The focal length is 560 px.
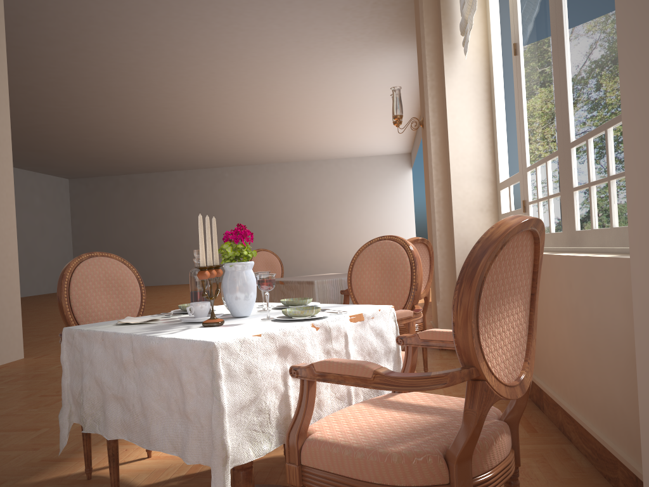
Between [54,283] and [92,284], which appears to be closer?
[92,284]

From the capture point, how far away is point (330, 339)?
1.63m

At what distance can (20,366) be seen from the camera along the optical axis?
503 centimetres

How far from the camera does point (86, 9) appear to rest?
271 inches

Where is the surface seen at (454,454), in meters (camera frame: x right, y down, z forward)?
(0.28, 0.44, 1.20)

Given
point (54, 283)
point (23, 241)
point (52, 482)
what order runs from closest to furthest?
point (52, 482), point (23, 241), point (54, 283)

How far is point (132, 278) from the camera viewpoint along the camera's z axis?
253cm

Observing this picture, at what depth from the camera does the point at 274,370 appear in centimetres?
145

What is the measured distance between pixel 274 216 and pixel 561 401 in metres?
17.3

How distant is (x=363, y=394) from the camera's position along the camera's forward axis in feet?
5.75

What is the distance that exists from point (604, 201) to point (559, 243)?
62 centimetres

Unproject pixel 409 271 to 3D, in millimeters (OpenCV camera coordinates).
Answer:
(370, 90, 2437)

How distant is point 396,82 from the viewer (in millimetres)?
10723

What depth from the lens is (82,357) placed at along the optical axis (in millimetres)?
1726

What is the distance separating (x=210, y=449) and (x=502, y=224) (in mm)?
852

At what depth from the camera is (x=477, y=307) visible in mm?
1144

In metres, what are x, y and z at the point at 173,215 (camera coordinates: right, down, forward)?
(-5.34, -1.21, 19.84)

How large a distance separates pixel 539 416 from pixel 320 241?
1657 cm

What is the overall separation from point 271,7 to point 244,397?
22.1ft

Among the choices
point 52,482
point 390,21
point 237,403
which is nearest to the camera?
point 237,403

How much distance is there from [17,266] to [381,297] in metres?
4.41

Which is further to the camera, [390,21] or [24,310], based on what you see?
[24,310]
